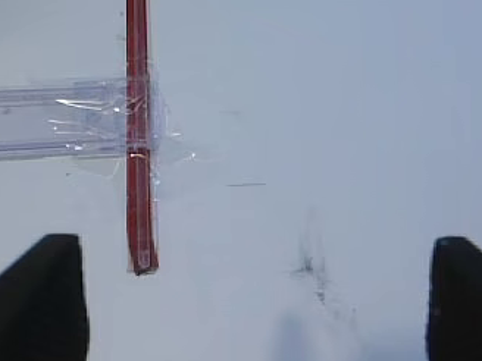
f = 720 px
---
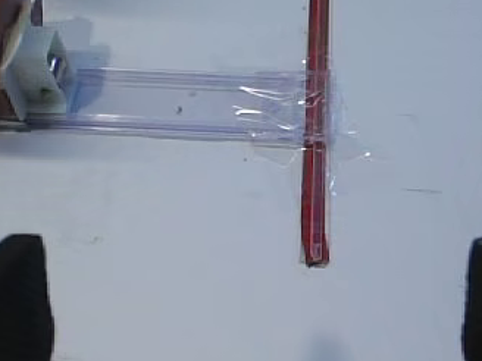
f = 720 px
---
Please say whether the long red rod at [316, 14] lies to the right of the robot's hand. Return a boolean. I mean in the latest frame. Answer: true
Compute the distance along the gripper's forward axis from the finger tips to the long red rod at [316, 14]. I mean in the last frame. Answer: 26.8 centimetres
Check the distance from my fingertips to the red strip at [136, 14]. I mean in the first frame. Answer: 27.6 centimetres
